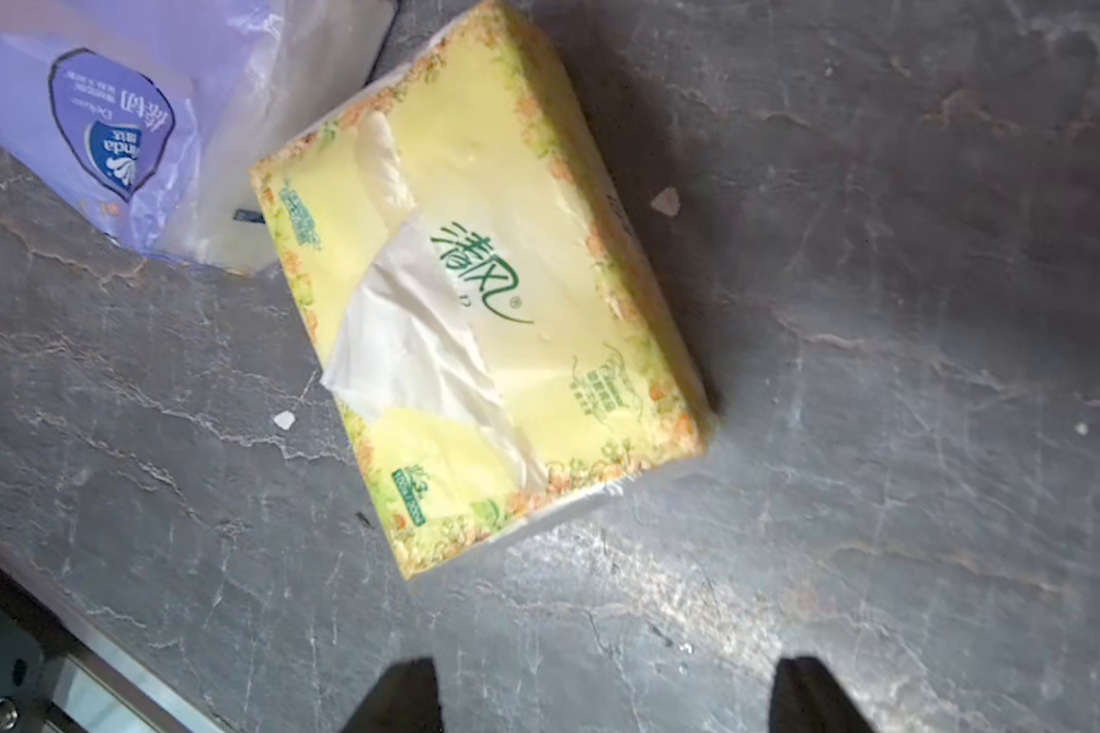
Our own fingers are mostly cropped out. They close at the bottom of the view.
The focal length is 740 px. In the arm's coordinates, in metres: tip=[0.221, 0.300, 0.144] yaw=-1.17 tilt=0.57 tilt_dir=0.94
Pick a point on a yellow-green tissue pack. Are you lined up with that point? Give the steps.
Yellow-green tissue pack: at (508, 369)
Going straight down, the gripper lands at: (738, 474)
Error right in the image ≈ -0.050 m
Error up in the image ≈ 0.032 m
Image right, in the arm's axes = (cos(yaw), sin(yaw)) = (cos(-1.17), sin(-1.17)) = (0.390, -0.921)
Image up, in the arm's axes = (-sin(yaw), cos(yaw)) = (0.921, 0.390)
Move = error right · image right + error up · image up = -0.050 · (0.390, -0.921) + 0.032 · (0.921, 0.390) = (0.010, 0.059) m
Goal = tip + move = (0.221, 0.300) + (0.010, 0.059) = (0.231, 0.359) m
Length of the move = √(0.010² + 0.059²) = 0.060 m
Lined up (within 0.02 m)? 0.060 ≥ 0.02, so no
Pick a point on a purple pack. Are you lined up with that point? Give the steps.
Purple pack: at (136, 27)
Going straight down, the gripper lands at: (738, 474)
Error right in the image ≈ -0.160 m
Error up in the image ≈ 0.120 m
Image right, in the arm's axes = (cos(yaw), sin(yaw)) = (cos(-1.17), sin(-1.17)) = (0.390, -0.921)
Image up, in the arm's axes = (-sin(yaw), cos(yaw)) = (0.921, 0.390)
Move = error right · image right + error up · image up = -0.160 · (0.390, -0.921) + 0.120 · (0.921, 0.390) = (0.048, 0.194) m
Goal = tip + move = (0.221, 0.300) + (0.048, 0.194) = (0.269, 0.494) m
Length of the move = √(0.048² + 0.194²) = 0.200 m
Lined up (within 0.02 m)? 0.200 ≥ 0.02, so no
